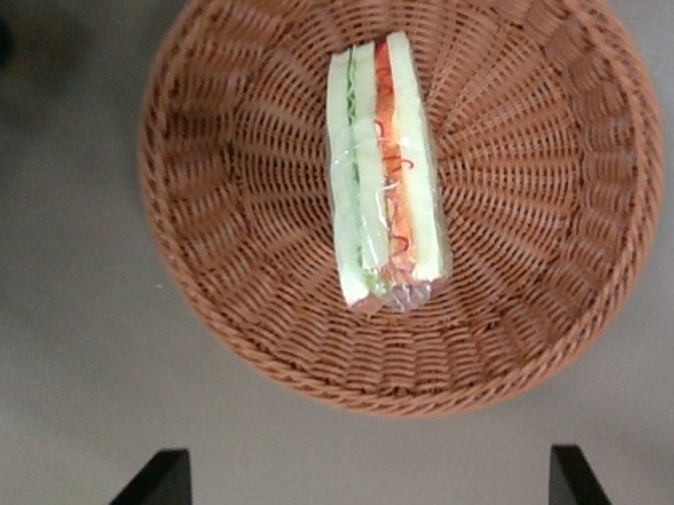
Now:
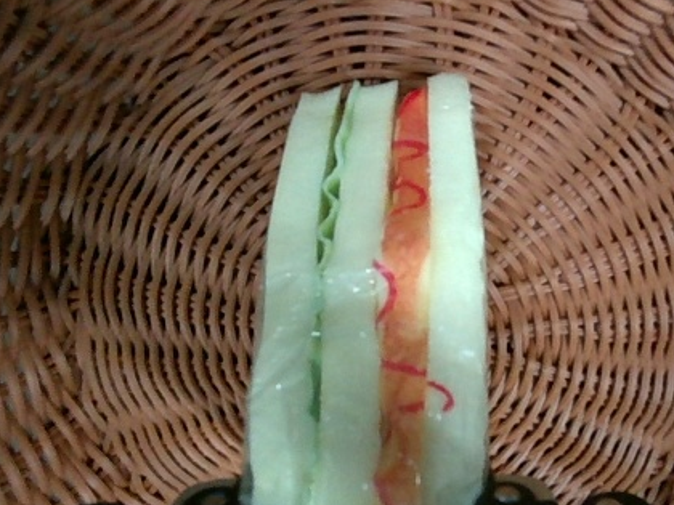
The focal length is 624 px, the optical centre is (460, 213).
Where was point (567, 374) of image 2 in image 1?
[496, 175]
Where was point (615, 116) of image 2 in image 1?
[495, 33]
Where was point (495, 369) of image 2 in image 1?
[458, 179]
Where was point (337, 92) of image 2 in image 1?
[348, 51]
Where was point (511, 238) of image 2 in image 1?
[452, 107]
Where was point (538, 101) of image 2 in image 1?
[454, 34]
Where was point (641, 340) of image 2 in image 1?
[532, 151]
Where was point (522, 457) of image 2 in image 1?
[484, 226]
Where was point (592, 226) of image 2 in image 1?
[493, 94]
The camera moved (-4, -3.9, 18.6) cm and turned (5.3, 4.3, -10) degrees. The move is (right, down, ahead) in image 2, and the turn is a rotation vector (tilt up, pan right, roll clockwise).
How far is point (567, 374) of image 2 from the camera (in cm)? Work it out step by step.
In image 1: (496, 175)
Lens distortion: small
Corrected for the turn = (496, 175) rotated by (-5.3, -4.3, 10) degrees = (450, 235)
Parallax in y = 235 − 374 = -139 px
Pixels from centre = 235 − 213 = 22 px
Depth = (focal length × move down − pixels from centre × move ahead) ÷ parallax = (624 × (-3.9) − 22 × 18.6) ÷ (-139) = (-2433.6 − 409.2) ÷ (-139) = -2842.8 ÷ (-139) = 20.5 cm
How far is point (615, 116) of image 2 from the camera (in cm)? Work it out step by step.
In image 1: (495, 33)
Lens distortion: small
Corrected for the turn = (495, 33) rotated by (-5.3, -4.3, 10) degrees = (473, 99)
Parallax in x = 473 − 615 = -142 px
Pixels from centre = 473 − 460 = 13 px
Depth = (focal length × move right − pixels from centre × move ahead) ÷ parallax = (624 × (-4) − 13 × 18.6) ÷ (-142) = (-2496 − 241.8) ÷ (-142) = -2737.8 ÷ (-142) = 19.3 cm
